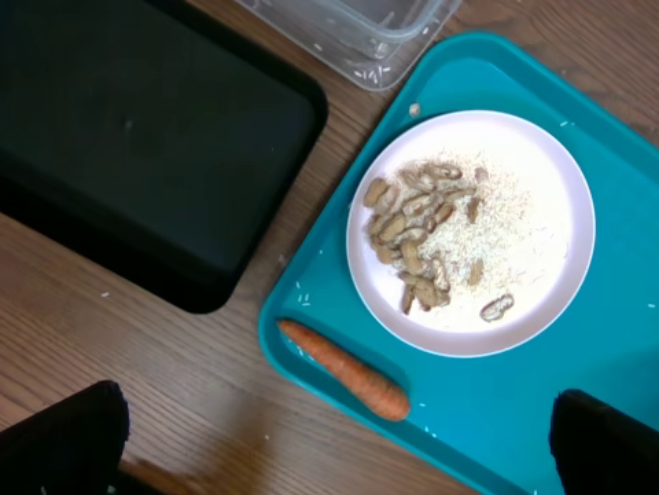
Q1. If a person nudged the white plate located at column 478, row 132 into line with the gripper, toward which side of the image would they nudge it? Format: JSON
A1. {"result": "left"}

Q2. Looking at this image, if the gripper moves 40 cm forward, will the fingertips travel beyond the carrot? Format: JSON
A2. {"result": true}

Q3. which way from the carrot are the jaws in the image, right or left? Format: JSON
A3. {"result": "left"}

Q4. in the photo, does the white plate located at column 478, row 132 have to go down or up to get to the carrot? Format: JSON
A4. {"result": "down"}

